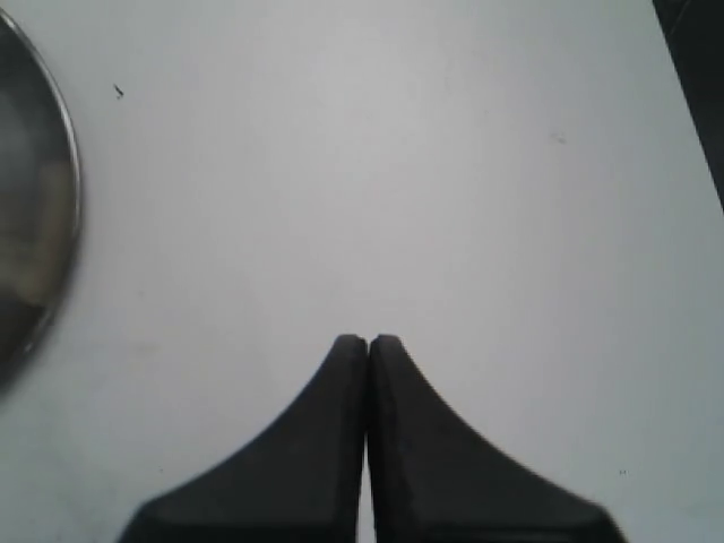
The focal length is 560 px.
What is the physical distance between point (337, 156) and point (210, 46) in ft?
0.293

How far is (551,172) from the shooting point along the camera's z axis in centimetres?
31.7

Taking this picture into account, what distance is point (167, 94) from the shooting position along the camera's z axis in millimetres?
298

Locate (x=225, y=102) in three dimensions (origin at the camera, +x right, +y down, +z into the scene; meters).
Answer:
(-0.073, -0.078, 0.301)

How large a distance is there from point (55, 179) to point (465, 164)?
21.5cm

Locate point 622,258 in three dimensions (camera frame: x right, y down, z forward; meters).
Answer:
(0.149, 0.006, 0.319)

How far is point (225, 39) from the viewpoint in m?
0.303

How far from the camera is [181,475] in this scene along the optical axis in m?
0.287

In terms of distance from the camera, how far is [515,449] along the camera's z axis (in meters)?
0.306

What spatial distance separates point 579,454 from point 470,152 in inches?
7.00

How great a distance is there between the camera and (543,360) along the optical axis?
0.311 m

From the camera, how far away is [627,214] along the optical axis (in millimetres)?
320

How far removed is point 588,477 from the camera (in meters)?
0.310

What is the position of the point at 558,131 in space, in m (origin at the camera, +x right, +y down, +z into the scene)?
(0.112, -0.066, 0.319)

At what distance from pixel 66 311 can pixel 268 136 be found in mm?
137

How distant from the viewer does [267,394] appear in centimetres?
29.4

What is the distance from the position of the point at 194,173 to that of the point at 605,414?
261 mm

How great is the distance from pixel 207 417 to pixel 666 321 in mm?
259
